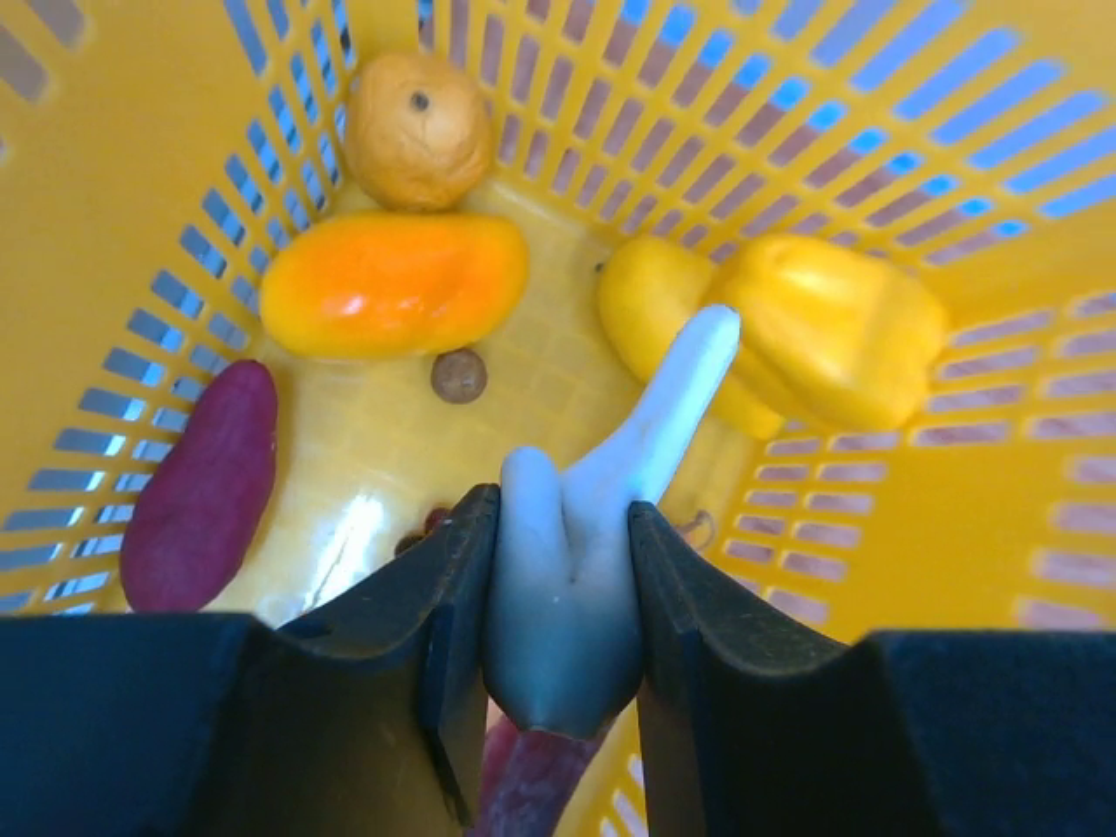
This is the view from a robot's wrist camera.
Would the orange toy mango at (374, 283) make it through a 10 cm-wide passage? True or false?
True.
How much distance separates the camera from the yellow basket?
About 22.0 cm.
Roughly how long would you say the orange toy mango at (374, 283) is?
About 11.3 cm.
How far into the scene is the orange toy mango at (374, 283), counting from the camera?
About 28.4 cm.
Let me check the distance from the yellow basket at (932, 135) to the orange toy mango at (374, 283).
About 21.3 cm.
